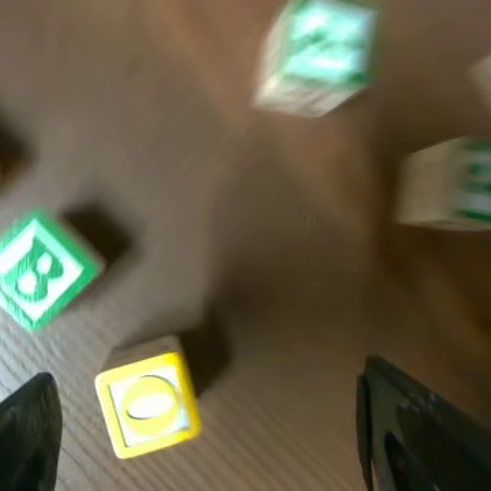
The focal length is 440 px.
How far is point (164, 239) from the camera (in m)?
0.18
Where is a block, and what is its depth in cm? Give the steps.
Position in the image: (143, 386)
Edges: (103, 410), (191, 385)
Size in the image = √((191 - 103)² + (410 - 385)²) = 91 px
Real size ≈ 3.0 cm
Distance from the camera = focal length · real size / size in the image = 440 · 3.0 / 91 = 14.5 cm
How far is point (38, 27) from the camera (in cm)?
17.3
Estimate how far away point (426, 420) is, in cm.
6.8
